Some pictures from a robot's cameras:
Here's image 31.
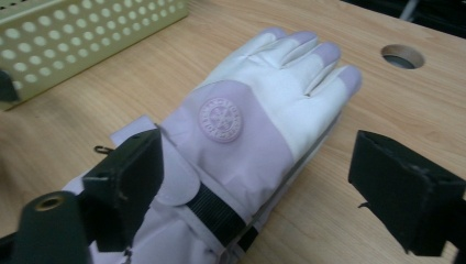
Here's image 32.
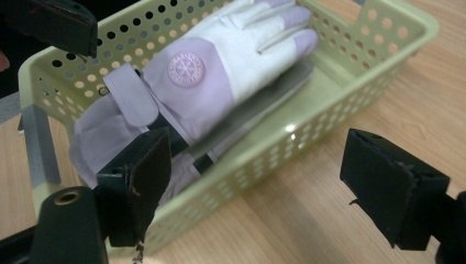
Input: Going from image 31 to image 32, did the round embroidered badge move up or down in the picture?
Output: Up.
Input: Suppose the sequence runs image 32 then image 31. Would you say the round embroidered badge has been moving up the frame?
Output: No.
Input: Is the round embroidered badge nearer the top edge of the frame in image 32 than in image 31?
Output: Yes.
